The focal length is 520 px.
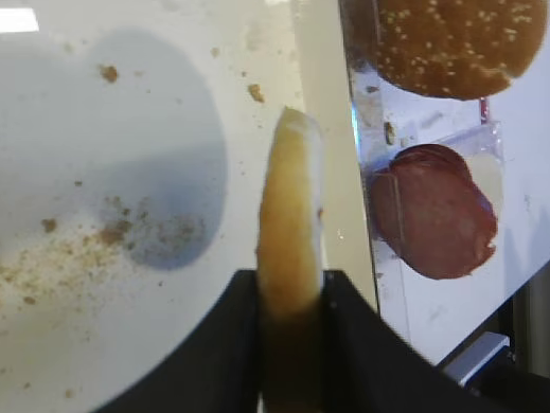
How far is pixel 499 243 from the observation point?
43.5cm

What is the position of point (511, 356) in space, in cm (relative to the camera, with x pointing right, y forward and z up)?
(23.0, 51.0, -14.6)

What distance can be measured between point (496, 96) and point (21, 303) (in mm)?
367

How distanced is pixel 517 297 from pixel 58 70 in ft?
1.428

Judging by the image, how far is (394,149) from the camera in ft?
1.063

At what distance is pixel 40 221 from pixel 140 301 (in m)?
0.050

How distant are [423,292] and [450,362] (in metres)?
0.124

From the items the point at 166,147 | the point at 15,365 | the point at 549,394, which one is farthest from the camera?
the point at 549,394

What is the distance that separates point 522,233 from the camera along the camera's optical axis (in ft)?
1.525

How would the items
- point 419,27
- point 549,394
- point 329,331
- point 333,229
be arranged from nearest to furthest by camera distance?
point 329,331 → point 419,27 → point 333,229 → point 549,394

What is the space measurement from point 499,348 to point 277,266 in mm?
462

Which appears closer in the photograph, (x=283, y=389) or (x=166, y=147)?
(x=283, y=389)

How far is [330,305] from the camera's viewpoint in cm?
9.9

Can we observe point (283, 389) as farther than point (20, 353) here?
No

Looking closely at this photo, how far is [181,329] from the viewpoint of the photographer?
22.4 cm

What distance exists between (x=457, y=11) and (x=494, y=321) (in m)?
0.312

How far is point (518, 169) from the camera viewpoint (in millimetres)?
447

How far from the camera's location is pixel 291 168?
0.351ft

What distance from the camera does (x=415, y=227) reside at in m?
0.270

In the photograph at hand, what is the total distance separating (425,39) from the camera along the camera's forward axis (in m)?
0.240

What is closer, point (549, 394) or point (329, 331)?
point (329, 331)

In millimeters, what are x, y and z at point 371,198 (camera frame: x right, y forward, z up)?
(53, 283, 4)

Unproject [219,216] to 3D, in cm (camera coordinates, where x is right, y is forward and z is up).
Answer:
(-2.5, 23.3, -0.4)
